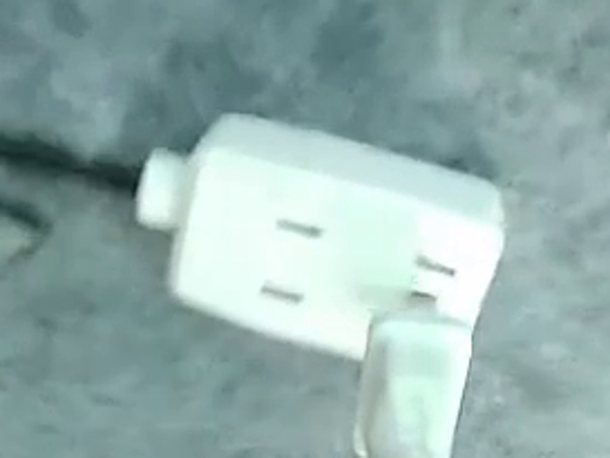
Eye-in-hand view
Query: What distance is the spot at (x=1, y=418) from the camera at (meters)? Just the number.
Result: 0.204
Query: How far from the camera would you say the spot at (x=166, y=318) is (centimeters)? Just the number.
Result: 18.9
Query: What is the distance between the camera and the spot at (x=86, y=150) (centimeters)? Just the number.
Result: 17.6
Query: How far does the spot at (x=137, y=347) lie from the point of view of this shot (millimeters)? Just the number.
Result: 192
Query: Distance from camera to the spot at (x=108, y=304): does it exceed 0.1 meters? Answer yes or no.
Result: Yes.
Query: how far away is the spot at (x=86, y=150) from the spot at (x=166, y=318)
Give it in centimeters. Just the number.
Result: 3.3
